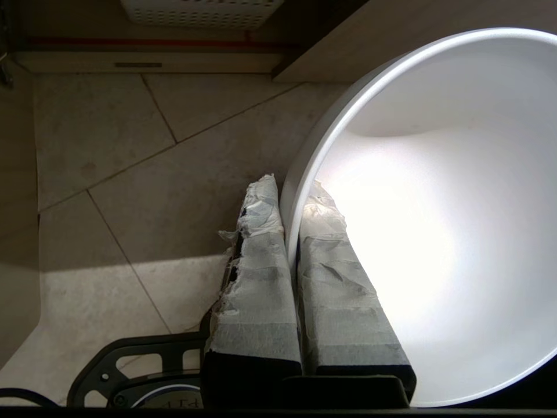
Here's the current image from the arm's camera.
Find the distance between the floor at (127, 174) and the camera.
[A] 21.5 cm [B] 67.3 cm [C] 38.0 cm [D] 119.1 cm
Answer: [B] 67.3 cm
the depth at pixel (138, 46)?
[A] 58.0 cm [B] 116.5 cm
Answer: [A] 58.0 cm
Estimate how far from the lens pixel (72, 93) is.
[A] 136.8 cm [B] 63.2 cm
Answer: [B] 63.2 cm
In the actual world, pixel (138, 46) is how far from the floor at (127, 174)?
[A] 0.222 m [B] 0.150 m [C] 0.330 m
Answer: [A] 0.222 m
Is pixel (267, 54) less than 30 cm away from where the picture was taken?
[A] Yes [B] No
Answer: [B] No
